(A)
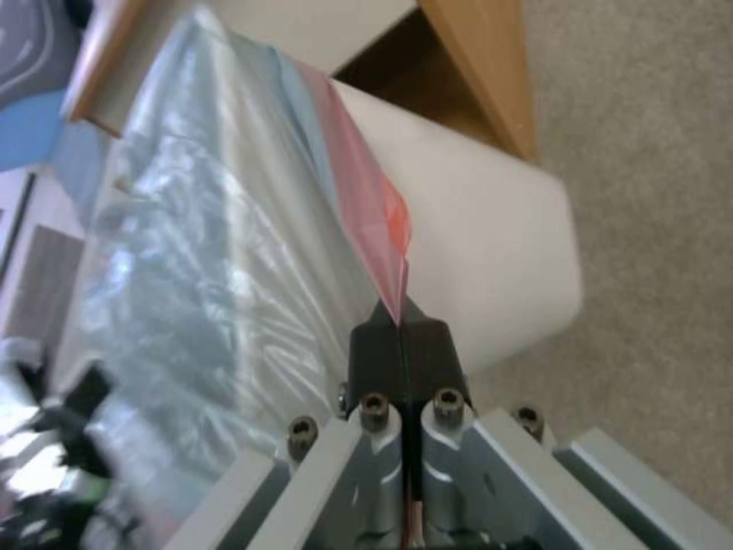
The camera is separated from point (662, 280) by 39.7 centimetres.
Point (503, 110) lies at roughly 41.9 centimetres from the camera.
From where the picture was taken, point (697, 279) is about 37.6 centimetres away.
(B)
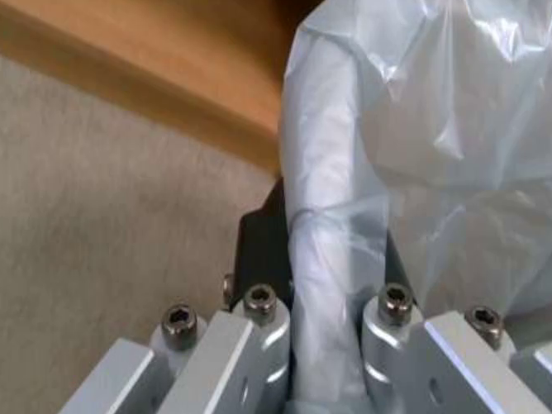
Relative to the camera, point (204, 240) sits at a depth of 42.2 centimetres.
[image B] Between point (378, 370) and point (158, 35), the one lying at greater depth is point (158, 35).
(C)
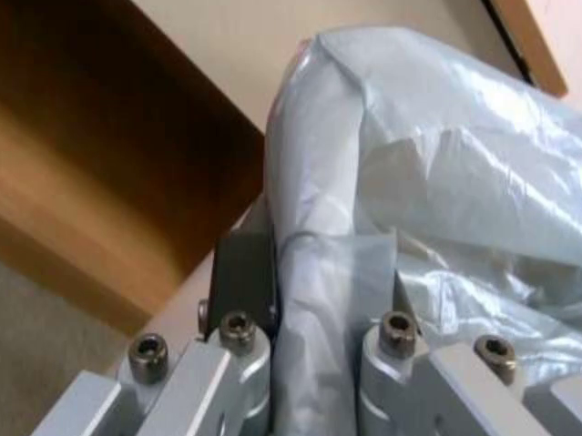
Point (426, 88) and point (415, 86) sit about 0.4 centimetres from each other.
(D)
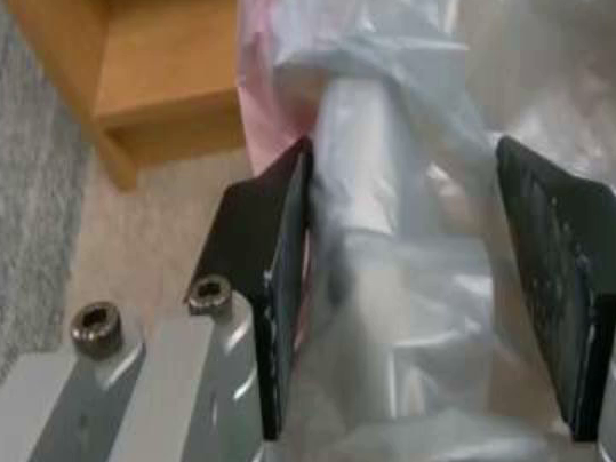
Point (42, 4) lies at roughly 34.8 centimetres from the camera.
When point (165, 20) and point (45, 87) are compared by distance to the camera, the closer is point (165, 20).
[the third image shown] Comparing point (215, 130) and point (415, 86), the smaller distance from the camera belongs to point (415, 86).
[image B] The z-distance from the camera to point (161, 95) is 41.7 centimetres.
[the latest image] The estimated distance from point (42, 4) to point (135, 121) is 8.5 centimetres.
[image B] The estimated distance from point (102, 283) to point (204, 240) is 10.6 centimetres.
